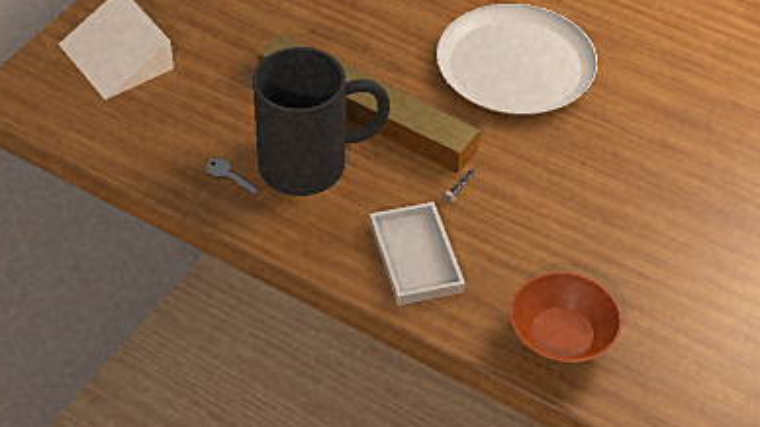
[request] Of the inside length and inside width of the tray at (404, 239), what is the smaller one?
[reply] 5 centimetres
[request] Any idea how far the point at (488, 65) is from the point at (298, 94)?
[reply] 19 centimetres
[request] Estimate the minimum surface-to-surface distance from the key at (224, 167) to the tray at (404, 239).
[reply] 9 centimetres
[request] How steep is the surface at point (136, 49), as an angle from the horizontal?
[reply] 25 deg
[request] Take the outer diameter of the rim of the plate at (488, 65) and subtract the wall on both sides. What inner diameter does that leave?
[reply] 14 centimetres
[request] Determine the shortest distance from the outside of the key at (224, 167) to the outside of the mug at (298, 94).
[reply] 1 centimetre
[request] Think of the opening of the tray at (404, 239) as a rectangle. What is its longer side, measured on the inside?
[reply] 8 centimetres
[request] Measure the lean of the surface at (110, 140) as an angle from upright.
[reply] 90 deg
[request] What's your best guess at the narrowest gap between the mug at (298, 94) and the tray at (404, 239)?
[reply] 5 centimetres
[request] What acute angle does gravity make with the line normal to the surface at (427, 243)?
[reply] 1 deg
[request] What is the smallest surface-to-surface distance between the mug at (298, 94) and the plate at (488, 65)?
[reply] 9 centimetres
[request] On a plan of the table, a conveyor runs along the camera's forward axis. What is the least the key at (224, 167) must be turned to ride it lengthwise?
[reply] 43 deg
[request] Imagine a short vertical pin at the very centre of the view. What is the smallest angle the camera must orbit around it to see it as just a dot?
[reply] 41 deg
